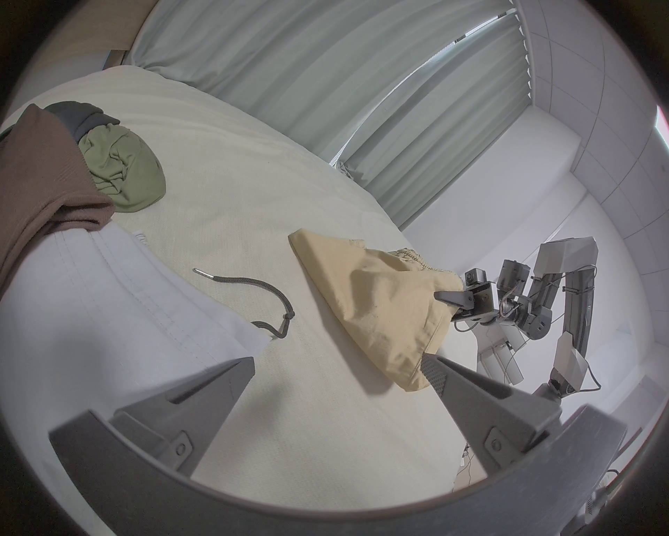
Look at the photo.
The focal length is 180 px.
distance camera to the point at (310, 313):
0.201 m
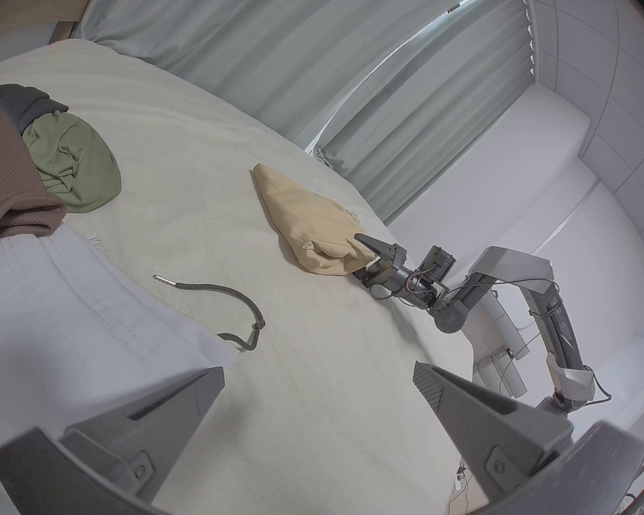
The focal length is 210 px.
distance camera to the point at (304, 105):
1.021 m
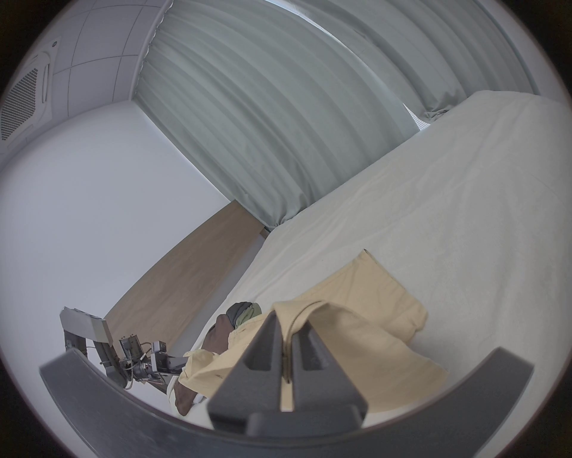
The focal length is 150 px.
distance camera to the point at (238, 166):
1.247 m
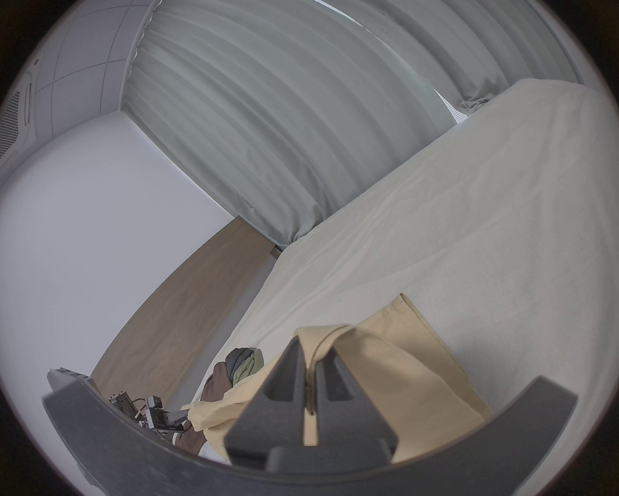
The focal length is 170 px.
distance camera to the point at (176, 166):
1.140 m
